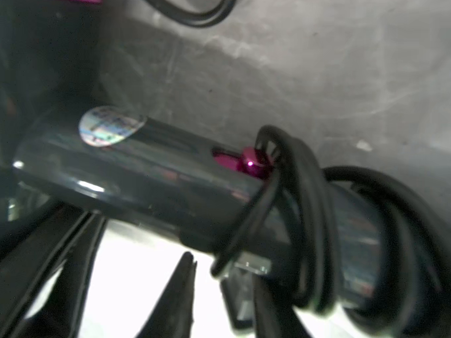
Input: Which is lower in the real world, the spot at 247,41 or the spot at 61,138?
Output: the spot at 247,41
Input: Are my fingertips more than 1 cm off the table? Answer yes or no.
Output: yes
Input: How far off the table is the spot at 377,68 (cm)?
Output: ~0.0 cm
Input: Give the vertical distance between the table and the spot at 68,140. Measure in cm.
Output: ~3.9 cm
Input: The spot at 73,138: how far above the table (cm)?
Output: ~3.8 cm
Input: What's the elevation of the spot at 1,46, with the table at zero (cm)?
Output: ~4.1 cm
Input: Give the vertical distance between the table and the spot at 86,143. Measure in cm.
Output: ~3.7 cm
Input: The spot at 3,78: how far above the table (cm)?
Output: ~4.2 cm
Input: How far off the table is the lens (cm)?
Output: ~8.9 cm
